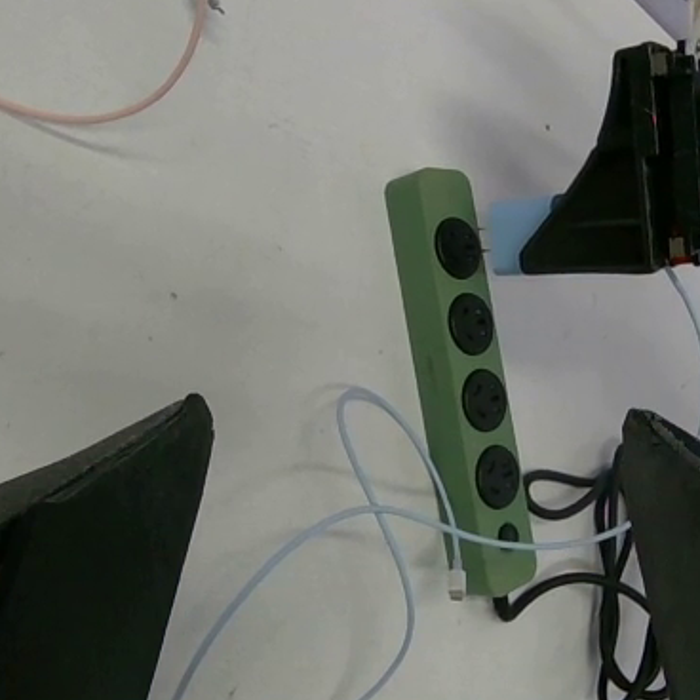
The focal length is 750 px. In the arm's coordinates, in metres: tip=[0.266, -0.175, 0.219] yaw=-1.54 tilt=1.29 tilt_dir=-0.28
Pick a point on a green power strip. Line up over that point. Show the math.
Green power strip: at (432, 213)
Spot straight below the gripper: (40, 471)
Gap right in the picture ≈ 0.174 m
Gap up in the picture ≈ 0.157 m
Picture right, in the arm's axes = (cos(yaw), sin(yaw)) = (cos(-1.54), sin(-1.54)) = (0.031, -1.000)
Picture up, in the arm's axes = (-sin(yaw), cos(yaw)) = (1.000, 0.031)
Move = gap right · picture right + gap up · picture up = 0.174 · (0.031, -1.000) + 0.157 · (1.000, 0.031) = (0.162, -0.169) m
Target = tip + move = (0.266, -0.175) + (0.162, -0.169) = (0.428, -0.344) m
Length of the move = √(0.162² + (-0.169)²) = 0.234 m
Lined up before moving (within 0.02 m)? 0.234 ≥ 0.02, so no
